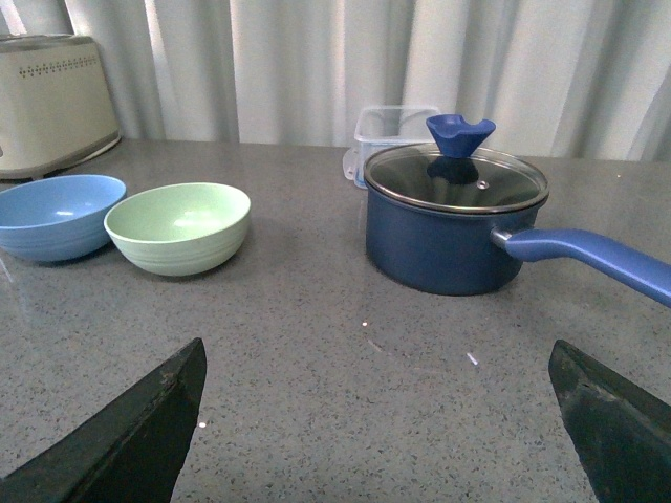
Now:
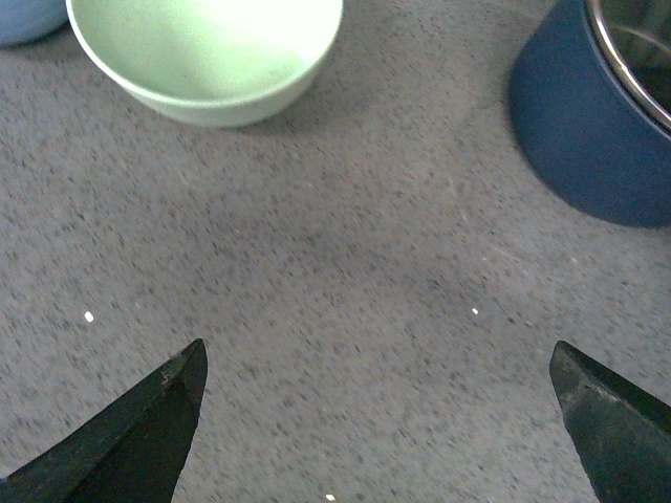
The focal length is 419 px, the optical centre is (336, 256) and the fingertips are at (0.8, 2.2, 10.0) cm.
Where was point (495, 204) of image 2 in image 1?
[367, 297]
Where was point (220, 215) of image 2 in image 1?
[174, 322]
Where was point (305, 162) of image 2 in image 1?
[236, 292]
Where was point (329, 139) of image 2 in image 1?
[253, 281]
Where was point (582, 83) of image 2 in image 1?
[391, 215]
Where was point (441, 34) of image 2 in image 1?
[324, 233]
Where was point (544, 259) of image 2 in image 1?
[409, 319]
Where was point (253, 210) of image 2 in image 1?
[198, 317]
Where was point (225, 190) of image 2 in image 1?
[180, 310]
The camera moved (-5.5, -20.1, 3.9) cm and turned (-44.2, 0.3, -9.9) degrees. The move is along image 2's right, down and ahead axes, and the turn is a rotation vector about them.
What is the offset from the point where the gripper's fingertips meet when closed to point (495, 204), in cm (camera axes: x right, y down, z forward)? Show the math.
Match in image 1: (367, 297)
Lens distortion: small
Without the rotation = (367, 297) rotated by (44.2, -0.3, 9.9) degrees = (398, -69)
Shift in y = -69 - 204 = -273 px
Pixels from centre = -69 - 256 = -325 px
Depth = (focal length * move down - pixels from centre * move ahead) / shift = (419 * (-20.1) - (-325) * 3.9) / (-273) = (-8421.9 - (-1267.5)) / (-273) = -7154.4 / (-273) = 26.2 cm
Right of the camera = (x - centre x) * depth / focal length = (495 - 336) * 26.2 / 419 = 9.9 cm
Down from the camera = (y - centre y) * depth / focal length = (204 - 256) * 26.2 / 419 = -3.3 cm
Offset = (right, down, depth) - fingertips = (9.9, -3.3, 26.2) - (0.8, 2.2, 10.0) = (9.1, -5.5, 16.2) cm
Between the fingers? no
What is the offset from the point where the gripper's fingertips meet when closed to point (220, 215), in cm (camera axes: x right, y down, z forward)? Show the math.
Match in image 1: (174, 322)
Lens distortion: small
Without the rotation = (174, 322) rotated by (44.2, -0.3, 9.9) degrees = (154, -80)
Shift in y = -80 - 215 = -295 px
Pixels from centre = -80 - 256 = -336 px
Depth = (focal length * move down - pixels from centre * move ahead) / shift = (419 * (-20.1) - (-336) * 3.9) / (-295) = (-8421.9 - (-1310.4)) / (-295) = -7111.5 / (-295) = 24.1 cm
Right of the camera = (x - centre x) * depth / focal length = (220 - 336) * 24.1 / 419 = -6.7 cm
Down from the camera = (y - centre y) * depth / focal length = (215 - 256) * 24.1 / 419 = -2.4 cm
Offset = (right, down, depth) - fingertips = (-6.7, -2.4, 24.1) - (0.8, 2.2, 10.0) = (-7.5, -4.6, 14.1) cm
Between the fingers? no
